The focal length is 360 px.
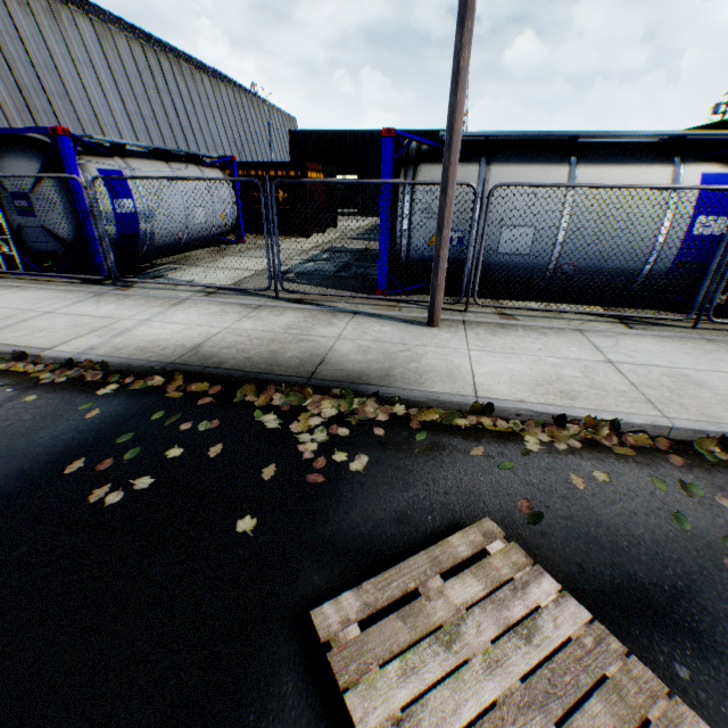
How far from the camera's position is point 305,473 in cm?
317

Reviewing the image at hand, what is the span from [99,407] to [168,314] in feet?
9.08

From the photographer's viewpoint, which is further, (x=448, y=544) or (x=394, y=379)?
(x=394, y=379)

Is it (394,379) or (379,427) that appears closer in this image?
(379,427)

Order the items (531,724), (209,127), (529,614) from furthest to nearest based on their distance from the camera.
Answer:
(209,127), (529,614), (531,724)

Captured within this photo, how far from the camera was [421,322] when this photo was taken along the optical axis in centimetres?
624

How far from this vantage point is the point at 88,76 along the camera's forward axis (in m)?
22.3

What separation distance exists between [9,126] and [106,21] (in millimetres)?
15934

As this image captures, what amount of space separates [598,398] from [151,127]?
34.3 m

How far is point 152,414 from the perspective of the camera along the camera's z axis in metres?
3.94

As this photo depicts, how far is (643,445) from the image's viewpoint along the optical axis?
3584 mm

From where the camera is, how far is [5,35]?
59.5 feet

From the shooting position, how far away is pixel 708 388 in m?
4.29

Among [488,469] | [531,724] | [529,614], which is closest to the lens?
[531,724]

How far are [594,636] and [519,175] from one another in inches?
269

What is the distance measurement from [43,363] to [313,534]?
4693 millimetres

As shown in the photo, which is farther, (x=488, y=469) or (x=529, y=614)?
(x=488, y=469)

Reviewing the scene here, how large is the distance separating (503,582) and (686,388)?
3.69 m

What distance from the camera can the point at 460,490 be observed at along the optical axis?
3.02 m

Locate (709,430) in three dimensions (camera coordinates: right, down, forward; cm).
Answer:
(337, 65, 356)

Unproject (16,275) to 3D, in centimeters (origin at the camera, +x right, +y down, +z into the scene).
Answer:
(-835, -212, 875)

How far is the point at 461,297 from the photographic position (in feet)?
21.9

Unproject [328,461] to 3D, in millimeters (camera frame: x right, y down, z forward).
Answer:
(-326, 886, 3316)
